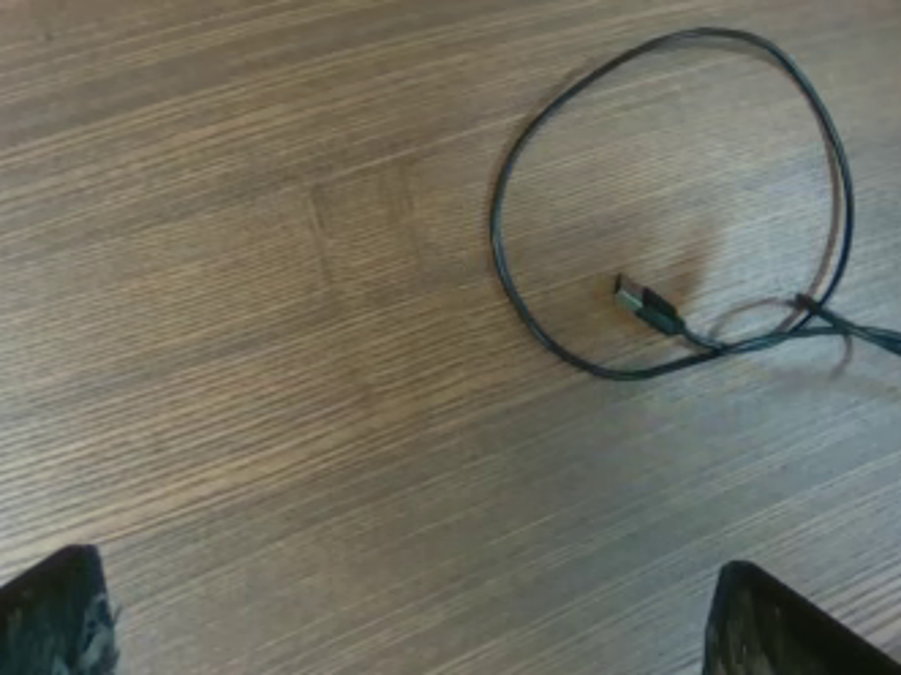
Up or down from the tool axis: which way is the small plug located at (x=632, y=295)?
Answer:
In the gripper frame, the vertical direction toward the small plug located at (x=632, y=295) is down.
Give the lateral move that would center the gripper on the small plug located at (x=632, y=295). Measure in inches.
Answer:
For the small plug located at (x=632, y=295): 3.4 inches right.
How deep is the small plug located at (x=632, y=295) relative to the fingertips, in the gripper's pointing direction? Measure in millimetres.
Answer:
252 millimetres ahead.
